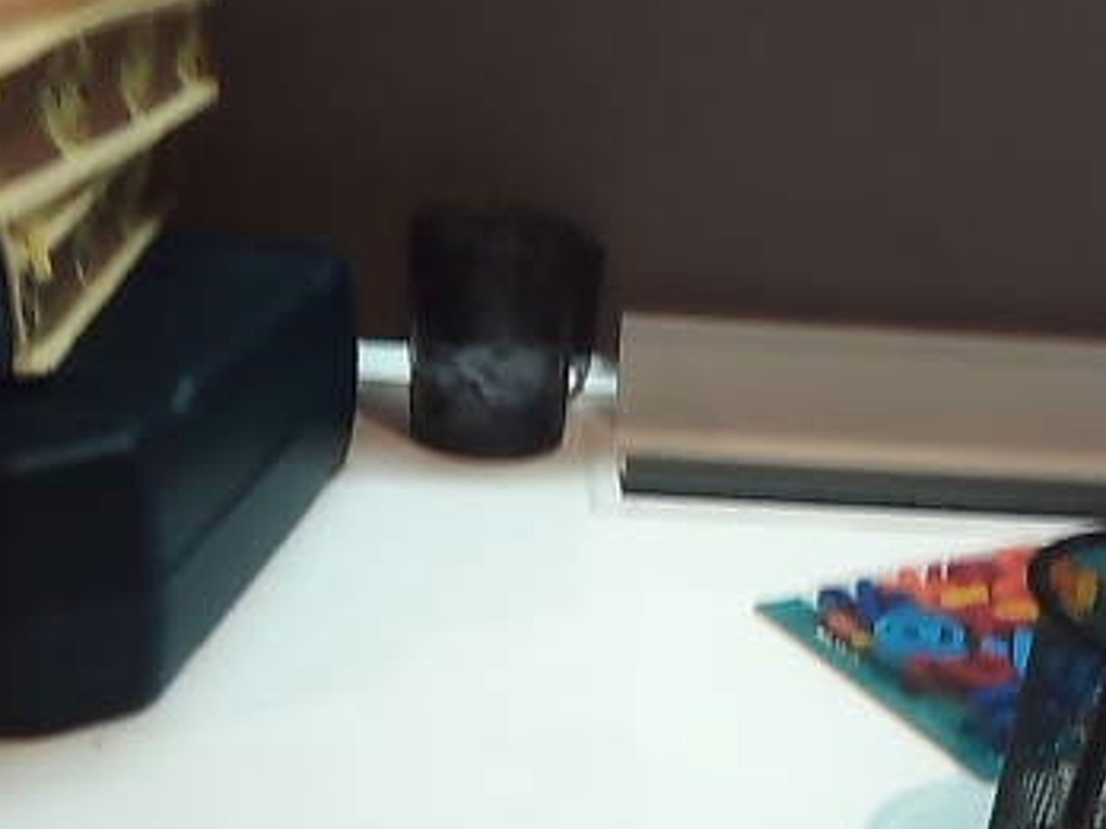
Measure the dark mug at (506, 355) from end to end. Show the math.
Actual size ≈ 11.1 cm
Edges: (506, 211), (506, 455)
Size in pixels = 455 - 211 = 244 px
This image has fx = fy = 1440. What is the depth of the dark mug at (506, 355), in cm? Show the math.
Depth = focal length · actual size / size in pixels = 1440 · 11.1 / 244 = 65.5 cm
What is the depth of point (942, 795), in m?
0.44
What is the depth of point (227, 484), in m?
0.48
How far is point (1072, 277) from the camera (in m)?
0.72
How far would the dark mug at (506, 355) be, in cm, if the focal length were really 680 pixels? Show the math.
Depth = focal length · actual size / size in pixels = 680 · 11.1 / 244 = 30.9 cm
